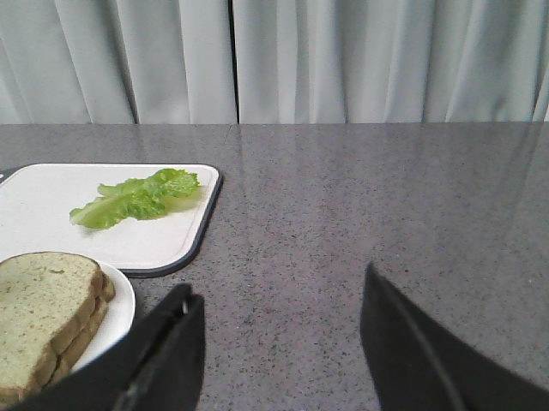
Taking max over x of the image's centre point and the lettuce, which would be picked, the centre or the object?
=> the centre
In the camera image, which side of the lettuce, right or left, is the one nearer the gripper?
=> right
